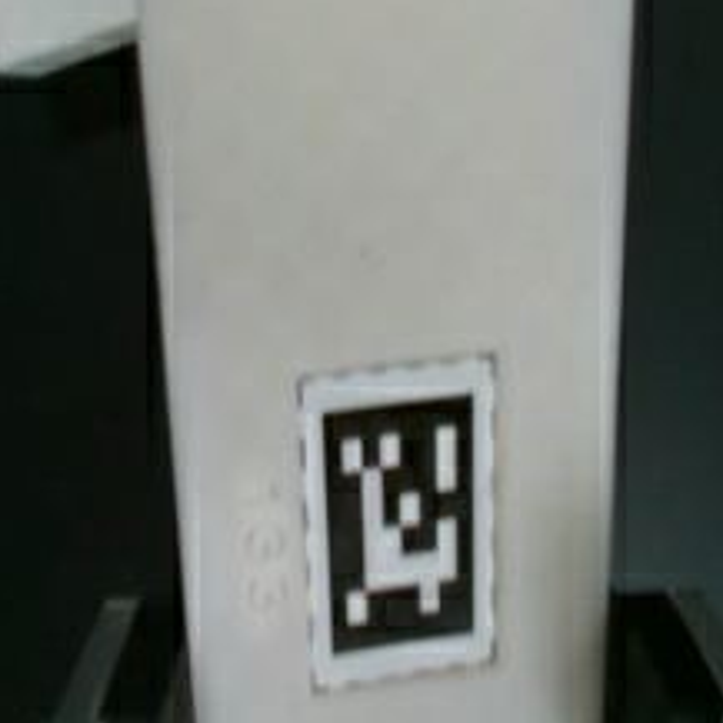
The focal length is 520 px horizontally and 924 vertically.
### Not the pixel distance, the real one: how far is point column 128, row 518 from point column 4, row 314 (centimetres)?
7.4

### Tell me how far it is between point column 128, row 321 and point column 14, row 648. (Unit: centimetres)
11.3

### How far away does point column 128, row 518 sit from the point where this was shot (centimetres)?
25.2

### Estimate the camera's range to point column 101, row 524. (Unit: centimetres)
25.3

### Work out how far point column 14, row 648 is from the camera's viewpoint. (Unit: centimetres)
26.0

